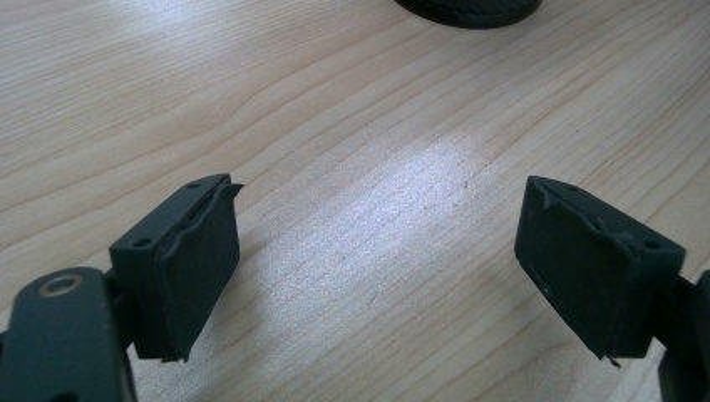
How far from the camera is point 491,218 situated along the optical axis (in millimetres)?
118

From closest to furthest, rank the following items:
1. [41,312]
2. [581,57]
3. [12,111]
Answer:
[41,312], [12,111], [581,57]

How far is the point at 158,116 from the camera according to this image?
131mm

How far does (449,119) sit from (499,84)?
0.03 metres

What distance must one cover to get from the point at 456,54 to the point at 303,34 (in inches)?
2.58

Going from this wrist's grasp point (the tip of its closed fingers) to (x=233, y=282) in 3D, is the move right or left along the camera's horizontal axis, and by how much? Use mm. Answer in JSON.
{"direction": "left", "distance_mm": 45}

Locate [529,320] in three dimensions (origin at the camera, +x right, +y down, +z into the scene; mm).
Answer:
(50, 34, 103)

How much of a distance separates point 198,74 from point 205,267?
9.4 cm

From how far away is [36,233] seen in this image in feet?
0.35

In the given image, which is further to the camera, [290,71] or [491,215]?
[290,71]

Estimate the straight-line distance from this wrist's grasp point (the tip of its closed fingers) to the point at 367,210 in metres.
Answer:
0.008

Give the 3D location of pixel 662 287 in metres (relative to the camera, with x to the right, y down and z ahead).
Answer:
(0.054, 0.015, 0.064)

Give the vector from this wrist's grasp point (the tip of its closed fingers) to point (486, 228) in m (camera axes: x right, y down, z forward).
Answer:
(0.032, 0.007, 0.005)

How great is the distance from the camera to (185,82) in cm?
13.9

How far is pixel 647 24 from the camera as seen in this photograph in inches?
6.71

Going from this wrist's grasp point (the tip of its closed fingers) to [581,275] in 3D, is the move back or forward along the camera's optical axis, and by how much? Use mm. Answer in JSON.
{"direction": "back", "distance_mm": 37}

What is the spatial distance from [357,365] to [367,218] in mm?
43

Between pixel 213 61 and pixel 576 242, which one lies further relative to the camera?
pixel 213 61

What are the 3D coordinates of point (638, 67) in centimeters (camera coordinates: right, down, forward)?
(12.2, -5.8, 15.6)

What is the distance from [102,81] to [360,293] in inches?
4.95

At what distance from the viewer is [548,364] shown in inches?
3.85

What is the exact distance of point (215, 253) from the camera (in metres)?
0.08

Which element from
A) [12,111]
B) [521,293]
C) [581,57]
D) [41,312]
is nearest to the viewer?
[41,312]

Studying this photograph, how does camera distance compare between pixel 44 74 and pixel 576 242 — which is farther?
pixel 44 74

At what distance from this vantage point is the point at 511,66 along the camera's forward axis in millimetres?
152

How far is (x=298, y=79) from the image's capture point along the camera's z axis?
14.2 centimetres
